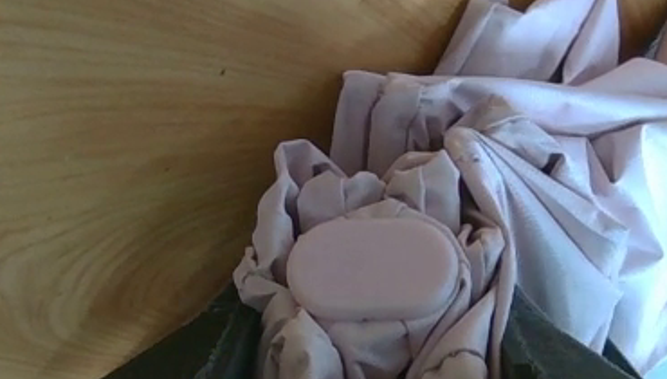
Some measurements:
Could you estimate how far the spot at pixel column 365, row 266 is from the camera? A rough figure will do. Roughly 11 centimetres.
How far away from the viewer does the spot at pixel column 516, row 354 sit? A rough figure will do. Roughly 10 centimetres.
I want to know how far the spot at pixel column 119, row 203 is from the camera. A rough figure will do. Roughly 12 centimetres.
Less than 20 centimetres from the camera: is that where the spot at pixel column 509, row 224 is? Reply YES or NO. YES.
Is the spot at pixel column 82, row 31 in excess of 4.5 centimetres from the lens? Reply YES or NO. YES.
